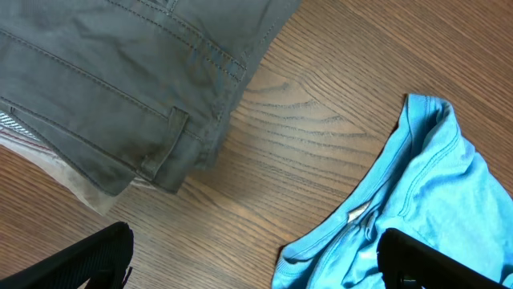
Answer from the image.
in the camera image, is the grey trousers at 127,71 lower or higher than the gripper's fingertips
Higher.
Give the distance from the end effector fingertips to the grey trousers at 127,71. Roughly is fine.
0.12 meters.
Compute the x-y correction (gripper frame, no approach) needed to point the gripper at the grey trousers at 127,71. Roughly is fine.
Left 0.08 meters and up 0.04 meters.
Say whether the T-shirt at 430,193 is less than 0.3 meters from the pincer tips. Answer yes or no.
Yes.
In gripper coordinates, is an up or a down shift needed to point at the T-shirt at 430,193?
Down.
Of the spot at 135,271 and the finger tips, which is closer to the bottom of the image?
The spot at 135,271.
